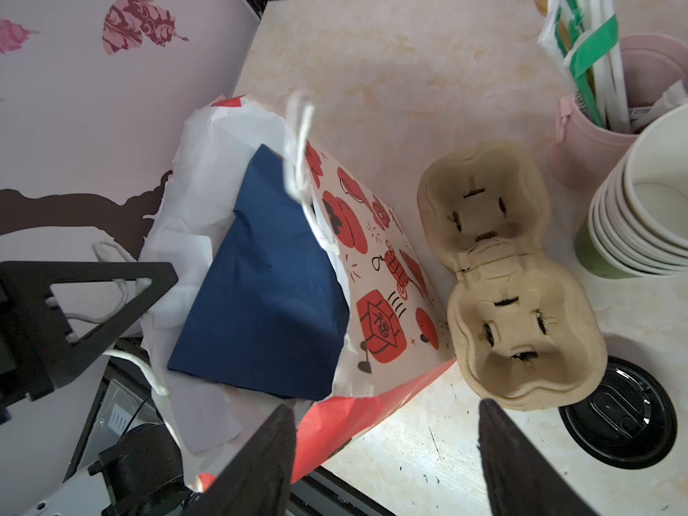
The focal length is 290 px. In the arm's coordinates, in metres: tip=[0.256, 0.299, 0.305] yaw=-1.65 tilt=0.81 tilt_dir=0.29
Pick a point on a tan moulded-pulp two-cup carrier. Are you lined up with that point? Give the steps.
Tan moulded-pulp two-cup carrier: at (509, 272)
Where the gripper would land, going straight down: (471, 365)
Gap right in the picture ≈ 0.047 m
Gap up in the picture ≈ 0.077 m
Picture right, in the arm's axes = (cos(yaw), sin(yaw)) = (cos(-1.65), sin(-1.65)) = (-0.079, -0.997)
Picture up, in the arm's axes = (-sin(yaw), cos(yaw)) = (0.997, -0.079)
Move = gap right × picture right + gap up × picture up = 0.047 × (-0.079, -0.997) + 0.077 × (0.997, -0.079) = (0.073, -0.053) m
Target = tip + move = (0.256, 0.299) + (0.073, -0.053) = (0.329, 0.246) m
Distance to move = √(0.073² + (-0.053)²) = 0.090 m
Lined up (within 0.02 m)? 0.090 ≥ 0.02, so no
